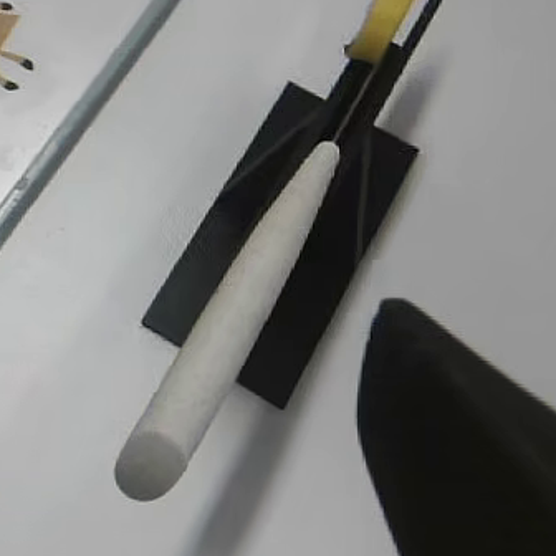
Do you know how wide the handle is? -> About 1.9 cm, judging by the image.
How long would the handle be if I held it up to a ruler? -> close to 13.2 cm
